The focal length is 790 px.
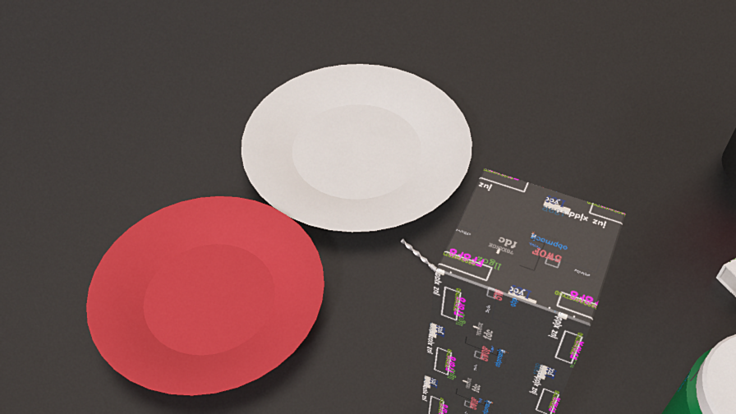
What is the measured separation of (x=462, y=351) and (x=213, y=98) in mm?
440

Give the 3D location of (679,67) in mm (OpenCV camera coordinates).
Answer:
(309, -138, 784)

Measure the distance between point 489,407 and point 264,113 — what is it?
382 mm

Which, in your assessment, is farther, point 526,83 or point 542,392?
point 526,83

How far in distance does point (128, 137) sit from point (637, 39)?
0.515m

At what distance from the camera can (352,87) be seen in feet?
2.471

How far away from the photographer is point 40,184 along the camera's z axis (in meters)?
0.693

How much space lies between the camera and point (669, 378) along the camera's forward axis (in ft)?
1.878

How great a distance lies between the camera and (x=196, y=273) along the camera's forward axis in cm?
62.8

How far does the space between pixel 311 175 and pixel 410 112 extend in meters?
0.116

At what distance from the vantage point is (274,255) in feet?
2.077

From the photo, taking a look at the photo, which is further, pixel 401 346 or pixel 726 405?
pixel 401 346

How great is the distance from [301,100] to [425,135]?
0.122 m

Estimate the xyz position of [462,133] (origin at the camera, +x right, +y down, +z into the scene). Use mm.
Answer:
(85, -66, 708)

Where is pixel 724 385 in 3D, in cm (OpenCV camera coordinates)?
(20.6, 10.3, 45.7)

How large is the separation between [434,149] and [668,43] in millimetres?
291

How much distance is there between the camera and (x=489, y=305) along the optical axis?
1.208 ft

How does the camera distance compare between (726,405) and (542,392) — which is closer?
(542,392)

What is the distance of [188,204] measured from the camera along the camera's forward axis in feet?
2.145

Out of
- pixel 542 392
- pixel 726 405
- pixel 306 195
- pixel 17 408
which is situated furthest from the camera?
pixel 306 195

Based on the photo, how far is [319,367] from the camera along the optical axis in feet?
1.901

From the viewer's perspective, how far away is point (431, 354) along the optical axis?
0.425m

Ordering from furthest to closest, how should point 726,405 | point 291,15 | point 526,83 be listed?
point 291,15, point 526,83, point 726,405
